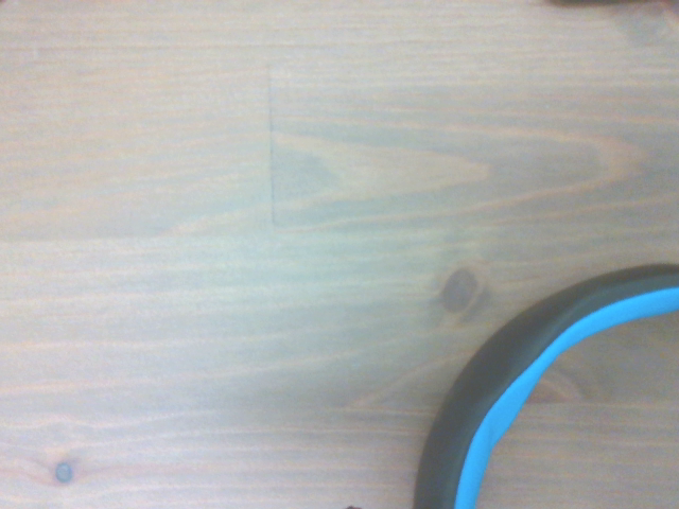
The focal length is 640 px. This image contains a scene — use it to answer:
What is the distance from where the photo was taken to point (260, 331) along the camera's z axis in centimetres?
17.2

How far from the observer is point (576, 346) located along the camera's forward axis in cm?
16.9

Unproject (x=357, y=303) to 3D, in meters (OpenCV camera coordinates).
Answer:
(0.005, 0.013, 0.172)

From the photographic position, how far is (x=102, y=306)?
0.174 m

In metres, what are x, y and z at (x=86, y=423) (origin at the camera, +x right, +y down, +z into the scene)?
(-0.067, 0.045, 0.173)

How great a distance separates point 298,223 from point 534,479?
9.1 centimetres

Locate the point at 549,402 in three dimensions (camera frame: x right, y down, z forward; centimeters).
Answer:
(5.5, 3.8, 16.9)

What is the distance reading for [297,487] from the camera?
6.70 inches

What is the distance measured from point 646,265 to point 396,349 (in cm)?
6.8

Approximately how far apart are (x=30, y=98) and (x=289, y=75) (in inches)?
2.81

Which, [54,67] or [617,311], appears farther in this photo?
[54,67]

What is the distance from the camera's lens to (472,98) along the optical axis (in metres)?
0.174

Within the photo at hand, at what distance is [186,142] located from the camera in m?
0.176

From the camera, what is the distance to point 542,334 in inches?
5.70

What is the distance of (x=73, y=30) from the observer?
0.179 metres

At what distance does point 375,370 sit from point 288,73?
0.084 m

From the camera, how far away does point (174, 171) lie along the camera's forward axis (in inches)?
6.91

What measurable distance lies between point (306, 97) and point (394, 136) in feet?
0.086

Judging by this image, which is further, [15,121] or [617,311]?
[15,121]

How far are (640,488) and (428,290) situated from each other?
74 mm
